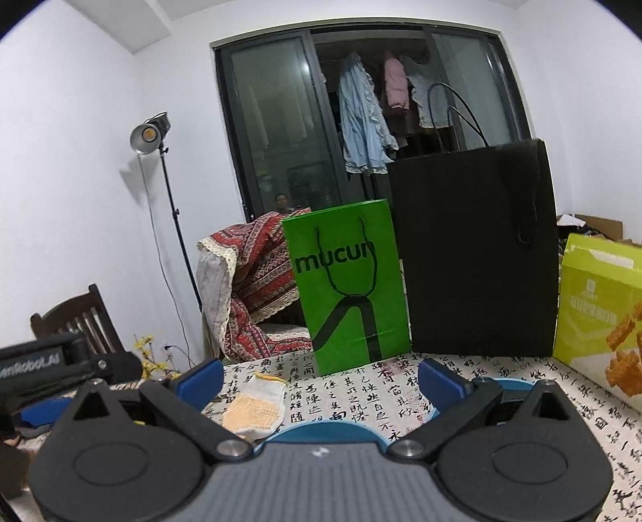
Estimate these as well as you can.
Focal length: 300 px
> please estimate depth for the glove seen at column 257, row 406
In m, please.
about 0.44 m
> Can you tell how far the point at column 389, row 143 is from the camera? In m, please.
about 2.29 m
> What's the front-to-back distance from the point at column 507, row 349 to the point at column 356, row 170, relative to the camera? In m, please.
about 2.02 m
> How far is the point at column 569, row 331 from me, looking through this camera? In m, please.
about 0.33 m
